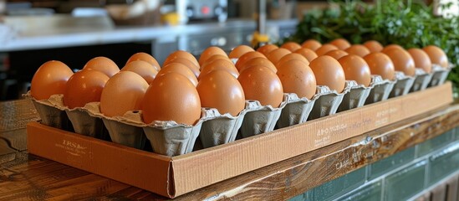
Question: Edge to edge, how wide is the brown egg seen at (x=171, y=100)? Tell me briefly.
Answer: The width of the brown egg seen at (x=171, y=100) is 4.1 centimeters.

Question: I need the length of the brown cardboard. Tell me briefly.
Answer: Along its longest axis, the brown cardboard measures 38.4 centimeters.

Question: Longest visible extent of the egg tray seen at (x=226, y=123)? Tell me briefly.
Answer: The longest visible dimension of the egg tray seen at (x=226, y=123) is 37.3 centimeters.

